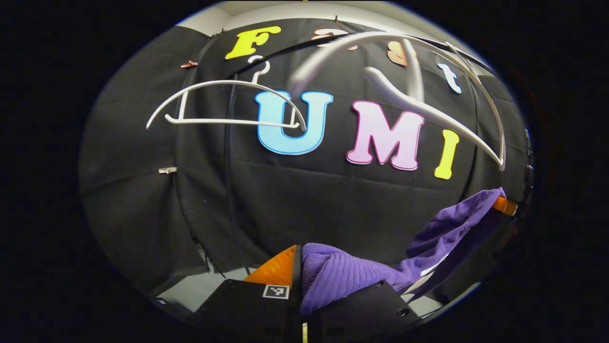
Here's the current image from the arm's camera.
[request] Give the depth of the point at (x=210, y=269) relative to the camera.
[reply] 778 mm
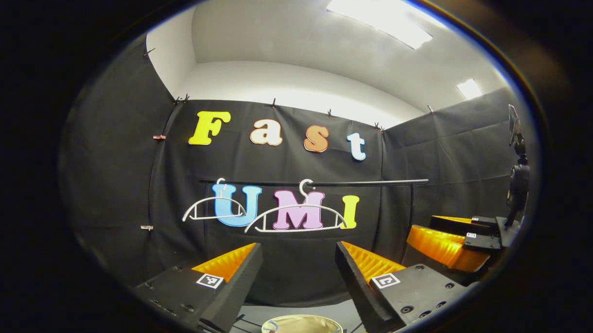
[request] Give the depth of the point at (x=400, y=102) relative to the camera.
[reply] 2117 mm
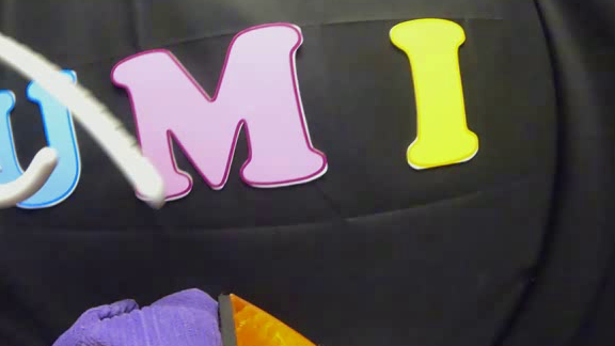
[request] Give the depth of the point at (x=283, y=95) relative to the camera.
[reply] 536 mm
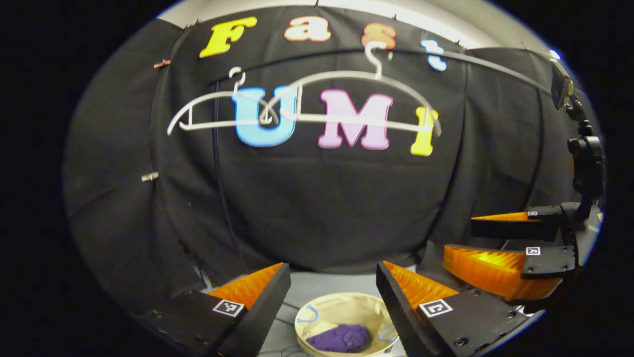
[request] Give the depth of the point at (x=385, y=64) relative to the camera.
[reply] 697 mm
